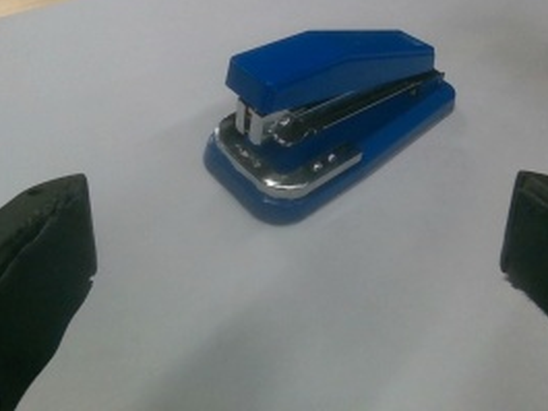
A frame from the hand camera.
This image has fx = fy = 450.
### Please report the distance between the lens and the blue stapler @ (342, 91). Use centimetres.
The blue stapler @ (342, 91) sits about 18.1 cm away.

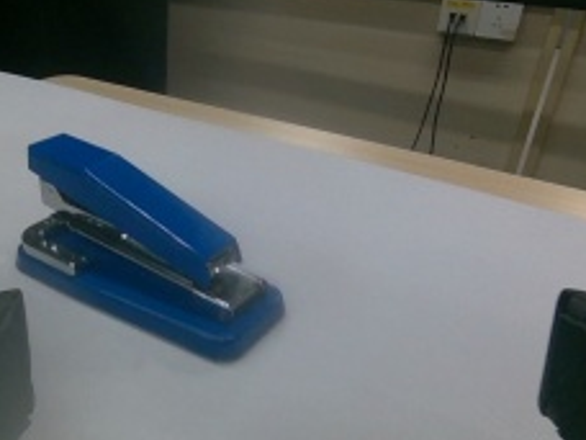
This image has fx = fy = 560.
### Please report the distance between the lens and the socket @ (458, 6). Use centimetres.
The socket @ (458, 6) sits about 125.0 cm away.

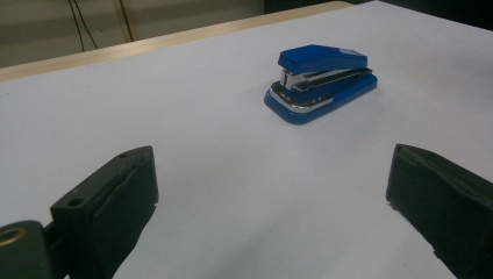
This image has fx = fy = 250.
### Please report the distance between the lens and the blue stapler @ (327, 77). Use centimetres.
The blue stapler @ (327, 77) sits about 25.7 cm away.

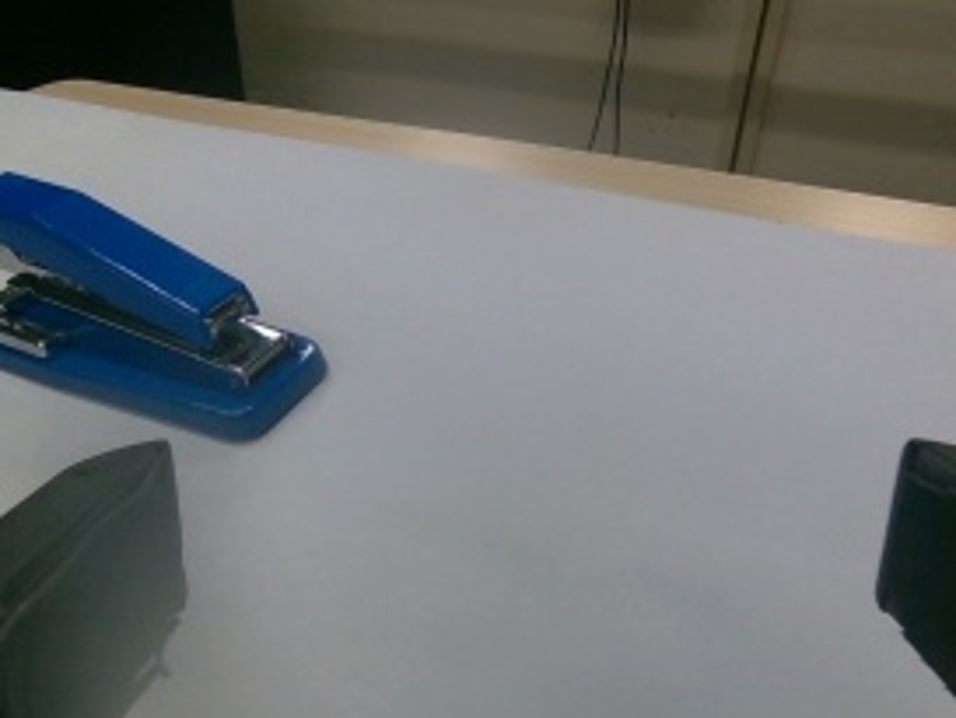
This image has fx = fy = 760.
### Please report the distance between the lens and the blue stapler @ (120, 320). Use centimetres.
The blue stapler @ (120, 320) sits about 25.7 cm away.

